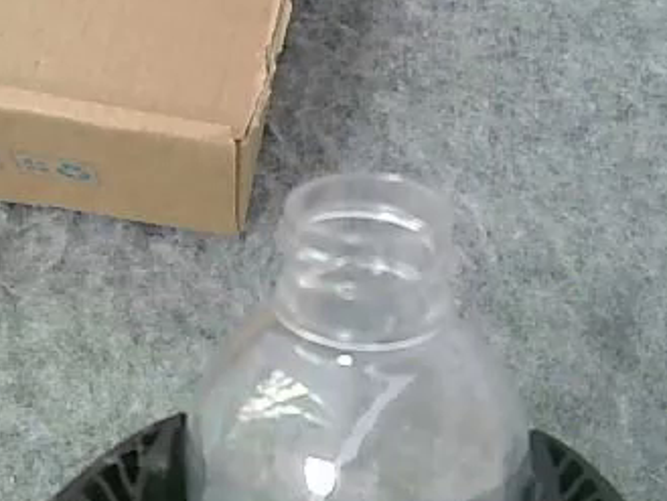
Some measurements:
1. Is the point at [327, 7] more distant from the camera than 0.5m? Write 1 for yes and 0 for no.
0
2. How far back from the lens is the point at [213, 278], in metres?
The depth is 0.239m.
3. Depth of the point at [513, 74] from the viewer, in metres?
That's 0.268m.
